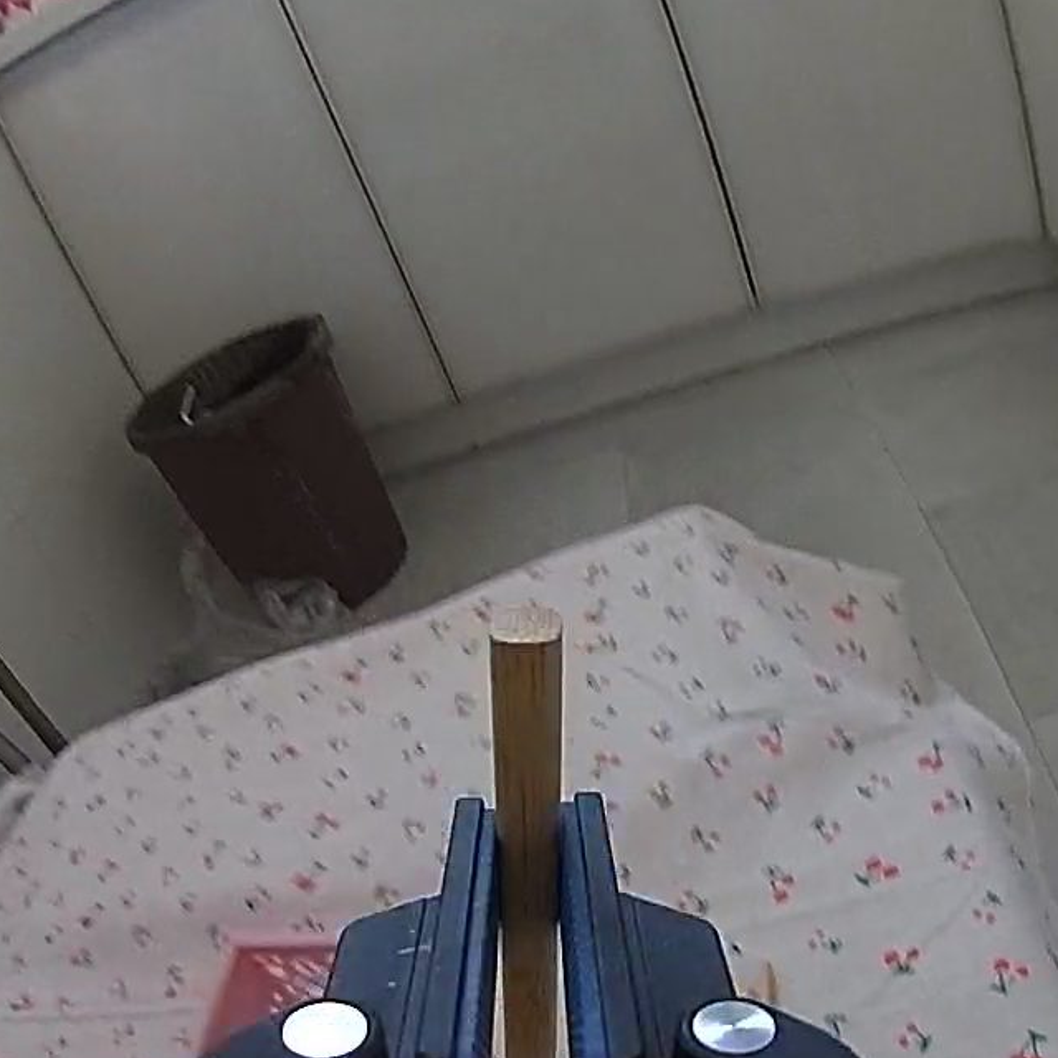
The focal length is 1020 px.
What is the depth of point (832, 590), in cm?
57.3
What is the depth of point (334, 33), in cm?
103.4
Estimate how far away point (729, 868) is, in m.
0.422
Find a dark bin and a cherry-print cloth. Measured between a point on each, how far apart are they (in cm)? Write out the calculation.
Dark bin: pixel (248, 435), depth ≈ 103.1 cm
Cherry-print cloth: pixel (762, 726), depth ≈ 47.1 cm
Offset in the image plane ≈ 46.0 cm
Depth offset = 103.1 − 47.1 = 56.0 cm
Straight-line distance = √(offset in the image plane² + depth offset²) = √(46.0² + 56.0²) = 72.5 cm
